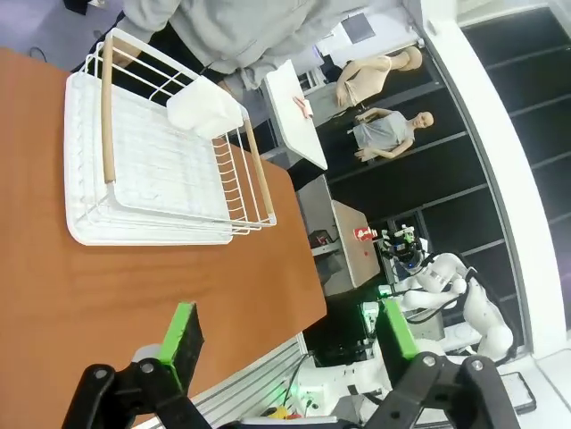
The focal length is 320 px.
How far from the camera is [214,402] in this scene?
2.098ft

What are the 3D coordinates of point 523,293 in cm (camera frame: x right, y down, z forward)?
(341.4, 104.4, 364.1)

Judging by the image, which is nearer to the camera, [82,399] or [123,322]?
[82,399]

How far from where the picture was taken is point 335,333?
6.801 feet

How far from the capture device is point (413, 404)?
7.9 cm

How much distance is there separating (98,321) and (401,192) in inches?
188.87

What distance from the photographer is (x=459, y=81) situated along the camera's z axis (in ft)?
14.24

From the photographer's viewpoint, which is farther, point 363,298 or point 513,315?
point 513,315

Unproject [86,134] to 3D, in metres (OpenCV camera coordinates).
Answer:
(-0.335, -0.145, 0.464)

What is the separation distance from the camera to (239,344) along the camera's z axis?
2.188ft

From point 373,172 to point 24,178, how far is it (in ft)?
16.17

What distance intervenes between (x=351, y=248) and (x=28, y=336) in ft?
6.58

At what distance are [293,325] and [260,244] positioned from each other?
0.26 meters

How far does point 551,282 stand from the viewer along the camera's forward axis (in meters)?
3.38

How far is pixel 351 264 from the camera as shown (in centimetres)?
204.7

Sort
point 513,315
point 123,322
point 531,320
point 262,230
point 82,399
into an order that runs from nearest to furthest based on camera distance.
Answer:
point 82,399 < point 123,322 < point 262,230 < point 531,320 < point 513,315

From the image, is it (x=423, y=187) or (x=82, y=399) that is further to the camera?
(x=423, y=187)

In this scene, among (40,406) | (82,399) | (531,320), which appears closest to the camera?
(82,399)

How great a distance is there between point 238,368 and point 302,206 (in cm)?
328.3

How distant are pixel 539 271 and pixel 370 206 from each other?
2806 mm

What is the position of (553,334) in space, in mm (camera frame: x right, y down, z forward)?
(3831, 1623, 3222)

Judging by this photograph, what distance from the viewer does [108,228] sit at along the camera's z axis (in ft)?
1.51

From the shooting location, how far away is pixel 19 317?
0.927 feet
